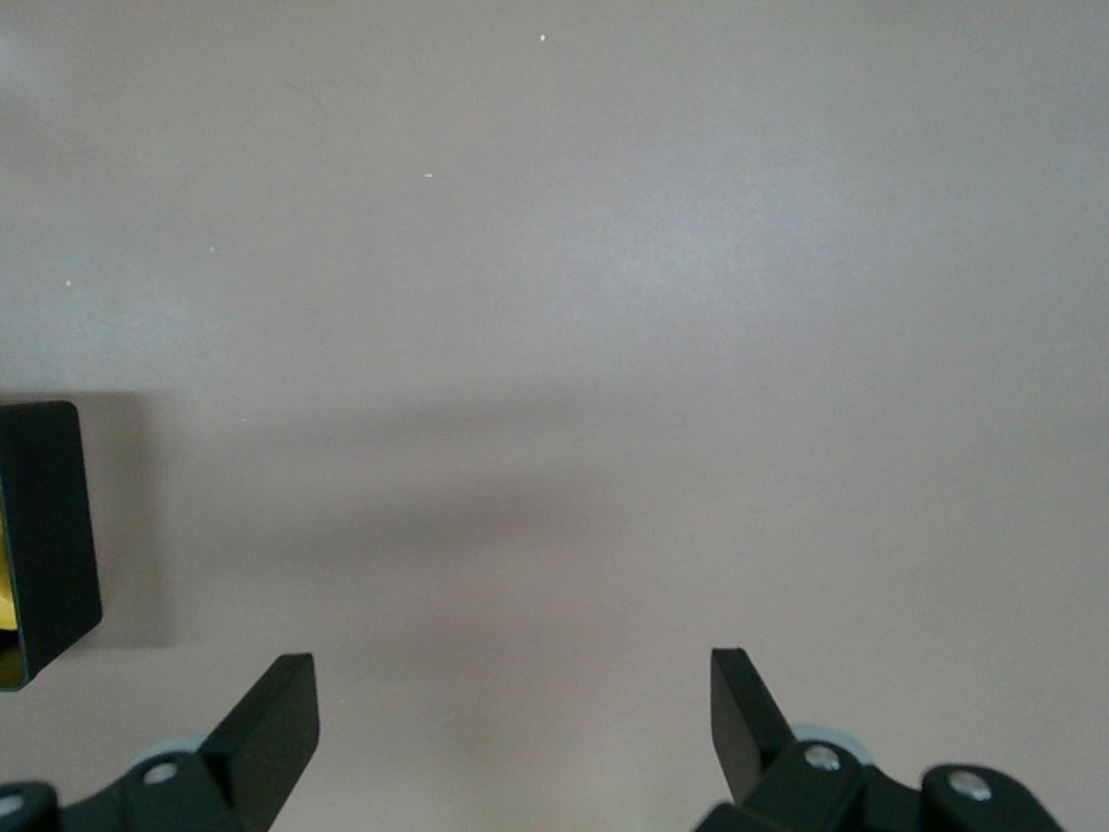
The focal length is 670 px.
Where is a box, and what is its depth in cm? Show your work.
Location: (44, 538)
Endpoints: (51, 401), (51, 662)
Size in the image = 662 − 401 = 261 px
Physical size ≈ 23.2 cm
Depth = focal length × physical size ÷ size in the image = 670 × 23.2 ÷ 261 = 59.6 cm
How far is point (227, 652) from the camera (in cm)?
65.9
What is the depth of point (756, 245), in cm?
57.5
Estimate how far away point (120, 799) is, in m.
0.099
